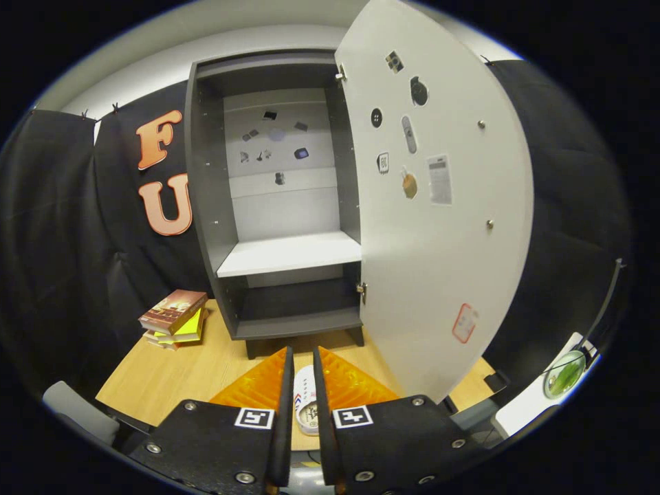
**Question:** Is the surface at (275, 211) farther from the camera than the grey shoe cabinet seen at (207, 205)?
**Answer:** yep

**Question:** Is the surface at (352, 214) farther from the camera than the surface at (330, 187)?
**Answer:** nope

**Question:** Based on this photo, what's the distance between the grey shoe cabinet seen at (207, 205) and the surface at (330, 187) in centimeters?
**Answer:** 38.4 centimetres

